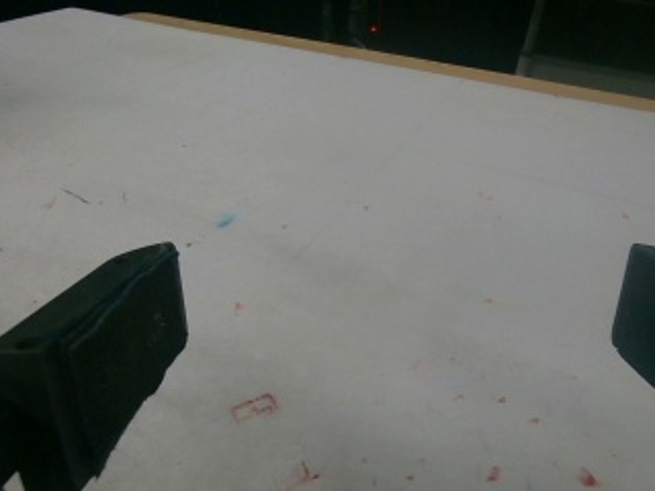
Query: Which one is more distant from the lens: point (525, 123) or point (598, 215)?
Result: point (525, 123)
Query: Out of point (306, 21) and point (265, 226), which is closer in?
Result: point (265, 226)
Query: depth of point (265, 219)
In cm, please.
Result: 22.7
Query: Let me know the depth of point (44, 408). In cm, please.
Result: 5.6
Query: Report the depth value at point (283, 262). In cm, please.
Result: 20.1
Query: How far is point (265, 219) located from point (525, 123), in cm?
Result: 21.6
